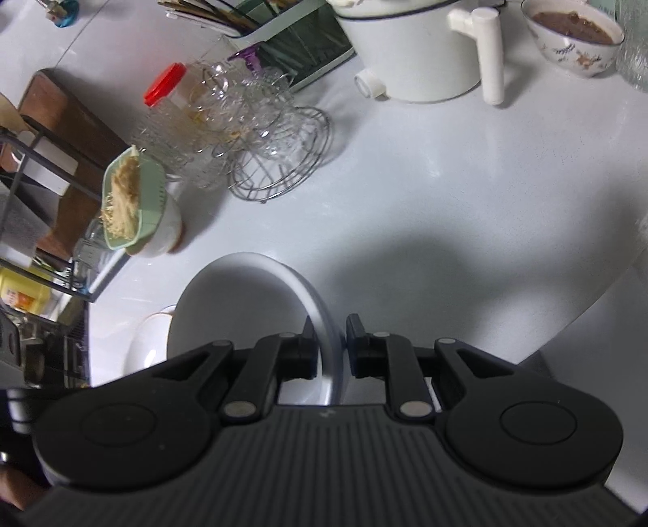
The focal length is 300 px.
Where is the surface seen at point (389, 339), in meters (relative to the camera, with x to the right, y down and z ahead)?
(0.021, 0.030, 0.097)

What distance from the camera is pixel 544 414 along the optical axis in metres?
0.045

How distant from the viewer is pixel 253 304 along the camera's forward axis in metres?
0.183

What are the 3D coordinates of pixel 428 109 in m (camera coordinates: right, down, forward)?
(0.120, -0.167, 0.318)

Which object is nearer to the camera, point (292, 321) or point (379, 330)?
point (292, 321)

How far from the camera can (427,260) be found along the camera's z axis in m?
0.254

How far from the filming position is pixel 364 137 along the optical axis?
34.3 centimetres

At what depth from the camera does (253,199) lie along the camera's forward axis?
38.5 centimetres

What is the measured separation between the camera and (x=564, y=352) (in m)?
0.170

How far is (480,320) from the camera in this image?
21.4cm

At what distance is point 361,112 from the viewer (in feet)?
1.189

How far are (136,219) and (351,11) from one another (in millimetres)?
358

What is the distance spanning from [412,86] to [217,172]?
0.298 meters

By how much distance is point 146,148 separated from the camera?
339 mm

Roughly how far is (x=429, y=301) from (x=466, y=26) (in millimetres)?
255

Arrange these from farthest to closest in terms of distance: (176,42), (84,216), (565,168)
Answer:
1. (84,216)
2. (176,42)
3. (565,168)

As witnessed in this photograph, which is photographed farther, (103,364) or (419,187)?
(103,364)

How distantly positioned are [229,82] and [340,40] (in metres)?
0.206

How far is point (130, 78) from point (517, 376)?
613 mm

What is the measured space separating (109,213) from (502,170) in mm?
526

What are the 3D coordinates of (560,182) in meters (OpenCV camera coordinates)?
(0.221, -0.064, 0.218)

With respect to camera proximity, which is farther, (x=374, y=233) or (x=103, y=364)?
(x=103, y=364)

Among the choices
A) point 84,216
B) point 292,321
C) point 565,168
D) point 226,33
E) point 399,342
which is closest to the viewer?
point 399,342
